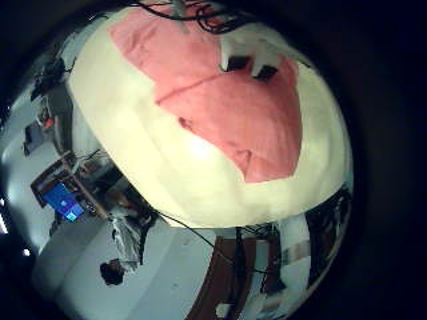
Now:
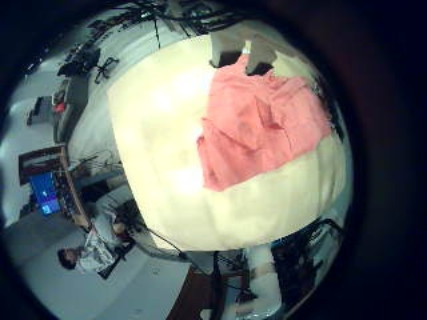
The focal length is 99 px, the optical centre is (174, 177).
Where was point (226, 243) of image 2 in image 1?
[251, 218]
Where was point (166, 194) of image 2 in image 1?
[154, 164]
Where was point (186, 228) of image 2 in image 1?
[194, 204]
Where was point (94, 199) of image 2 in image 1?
[111, 189]
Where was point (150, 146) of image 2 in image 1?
[114, 109]
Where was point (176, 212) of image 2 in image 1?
[176, 186]
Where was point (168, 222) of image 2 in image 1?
[171, 199]
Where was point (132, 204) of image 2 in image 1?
hidden
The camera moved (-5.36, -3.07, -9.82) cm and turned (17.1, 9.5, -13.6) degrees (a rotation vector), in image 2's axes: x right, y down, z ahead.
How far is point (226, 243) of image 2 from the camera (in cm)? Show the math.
Match in image 1: (251, 218)
Lens distortion: too large to triangulate
Depth ≈ 27.4 cm
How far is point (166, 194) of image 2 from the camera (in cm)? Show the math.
Match in image 1: (154, 164)
Lens distortion: small
Corrected for the turn = (154, 164) rotated by (-17.1, -9.5, 13.6) degrees = (137, 187)
Parallax in x = 137 - 166 = -29 px
Pixels from centre = 137 - 174 = -37 px
Depth = (focal length * move right - pixels from centre * move ahead) / parallax = (99 * (-5.36) - (-37) * (-9.82)) / (-29) = (-530.64 - 363.34) / (-29) = -893.98 / (-29) = 30.8 cm
